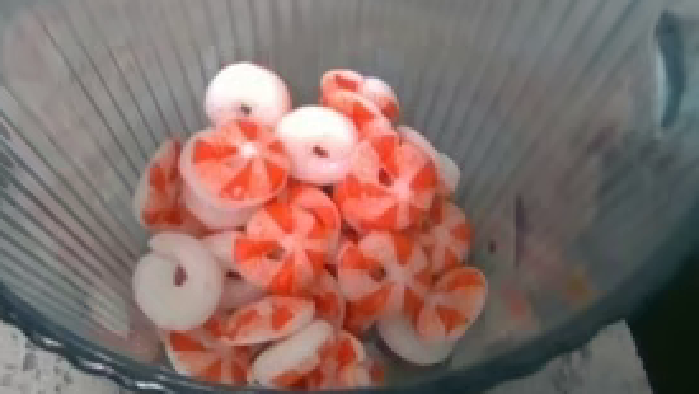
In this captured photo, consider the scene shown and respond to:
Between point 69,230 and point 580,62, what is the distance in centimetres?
8.0

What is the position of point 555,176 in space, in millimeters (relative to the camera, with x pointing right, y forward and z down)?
(30, 131, -3)

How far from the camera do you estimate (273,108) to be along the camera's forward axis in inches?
5.88

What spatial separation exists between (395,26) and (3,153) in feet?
0.244

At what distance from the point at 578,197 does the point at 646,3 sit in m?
0.028

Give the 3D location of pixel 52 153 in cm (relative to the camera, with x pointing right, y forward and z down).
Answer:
(-4.7, 12.4, -0.7)

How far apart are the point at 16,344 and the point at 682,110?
135 millimetres

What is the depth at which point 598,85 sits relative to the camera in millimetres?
120

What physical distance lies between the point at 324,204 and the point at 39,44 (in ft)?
0.175

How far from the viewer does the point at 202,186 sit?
0.447 feet

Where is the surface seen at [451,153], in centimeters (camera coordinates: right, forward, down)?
(1.8, 15.9, -0.8)

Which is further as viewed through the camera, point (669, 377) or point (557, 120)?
point (557, 120)

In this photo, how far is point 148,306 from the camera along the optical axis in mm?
134

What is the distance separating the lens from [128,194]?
0.476ft

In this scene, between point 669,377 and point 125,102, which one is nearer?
point 669,377

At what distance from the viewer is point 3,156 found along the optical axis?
109 millimetres

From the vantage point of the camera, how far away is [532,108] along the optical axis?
0.136 m

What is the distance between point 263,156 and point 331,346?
3.3 cm

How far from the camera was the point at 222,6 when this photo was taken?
14.8 centimetres

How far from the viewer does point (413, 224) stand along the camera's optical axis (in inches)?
5.59
